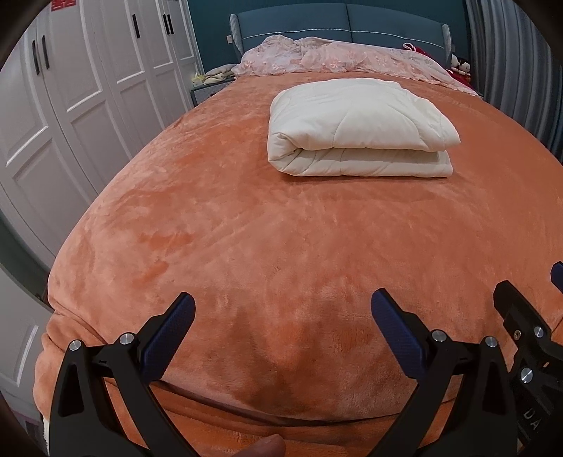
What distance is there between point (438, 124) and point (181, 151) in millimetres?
457

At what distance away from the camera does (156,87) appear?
109.9cm

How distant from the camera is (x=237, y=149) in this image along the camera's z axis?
1.186 ft

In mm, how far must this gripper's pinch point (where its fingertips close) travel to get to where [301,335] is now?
48

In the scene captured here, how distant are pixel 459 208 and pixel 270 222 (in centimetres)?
23.5

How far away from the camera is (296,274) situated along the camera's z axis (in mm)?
180

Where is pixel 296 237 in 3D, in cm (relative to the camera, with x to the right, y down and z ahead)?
(1.5, 0.8, 20.8)

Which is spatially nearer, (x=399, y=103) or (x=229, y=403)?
(x=229, y=403)

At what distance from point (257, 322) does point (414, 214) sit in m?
0.194

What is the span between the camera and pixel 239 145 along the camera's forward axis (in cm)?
37.5

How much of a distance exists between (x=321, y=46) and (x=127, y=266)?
1.621m

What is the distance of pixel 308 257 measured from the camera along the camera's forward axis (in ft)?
0.624

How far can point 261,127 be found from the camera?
427 mm

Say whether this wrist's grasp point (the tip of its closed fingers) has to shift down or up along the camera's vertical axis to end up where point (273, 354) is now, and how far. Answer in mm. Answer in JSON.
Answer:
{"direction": "down", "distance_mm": 56}

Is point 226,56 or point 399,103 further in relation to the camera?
point 226,56

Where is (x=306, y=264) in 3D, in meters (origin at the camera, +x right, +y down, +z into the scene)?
(0.022, 0.031, 0.185)

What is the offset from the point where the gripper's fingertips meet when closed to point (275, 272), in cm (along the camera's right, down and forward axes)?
(-0.5, 0.3, 5.3)

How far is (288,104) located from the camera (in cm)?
27.3

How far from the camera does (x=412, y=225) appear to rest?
0.197m

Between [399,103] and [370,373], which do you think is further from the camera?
[399,103]

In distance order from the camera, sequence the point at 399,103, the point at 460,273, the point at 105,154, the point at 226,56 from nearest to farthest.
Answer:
the point at 460,273 < the point at 399,103 < the point at 105,154 < the point at 226,56

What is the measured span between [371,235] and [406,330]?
136mm

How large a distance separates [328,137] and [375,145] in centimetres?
5.5

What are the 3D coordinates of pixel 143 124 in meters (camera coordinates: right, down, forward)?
(-0.886, -0.673, 1.067)

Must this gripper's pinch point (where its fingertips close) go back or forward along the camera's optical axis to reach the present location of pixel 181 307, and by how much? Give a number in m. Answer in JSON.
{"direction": "back", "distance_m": 0.037}

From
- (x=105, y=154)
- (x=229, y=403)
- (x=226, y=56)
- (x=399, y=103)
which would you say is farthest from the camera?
(x=226, y=56)

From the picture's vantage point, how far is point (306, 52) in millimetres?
1047
